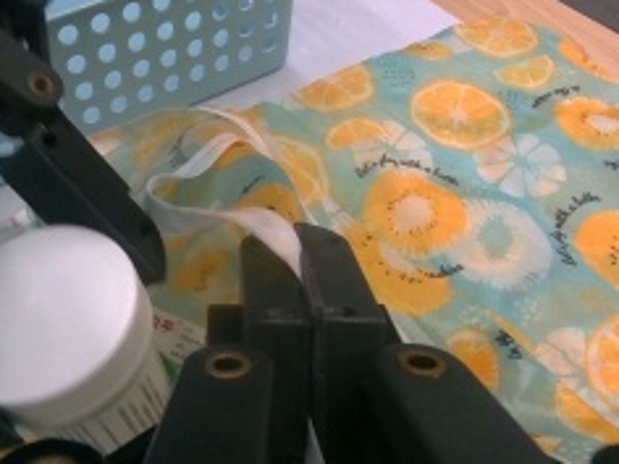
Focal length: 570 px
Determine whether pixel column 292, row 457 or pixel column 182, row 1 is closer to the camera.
pixel column 292, row 457
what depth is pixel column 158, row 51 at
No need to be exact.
about 0.27 m
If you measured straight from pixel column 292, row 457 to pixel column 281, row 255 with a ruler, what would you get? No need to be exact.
about 0.04 m
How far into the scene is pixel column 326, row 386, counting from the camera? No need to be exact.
about 0.08 m
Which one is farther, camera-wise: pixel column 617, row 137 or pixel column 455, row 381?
pixel column 617, row 137
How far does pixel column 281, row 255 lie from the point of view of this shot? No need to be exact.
about 0.11 m
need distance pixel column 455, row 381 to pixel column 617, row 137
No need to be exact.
about 0.27 m
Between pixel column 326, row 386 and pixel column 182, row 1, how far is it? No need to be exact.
about 0.22 m
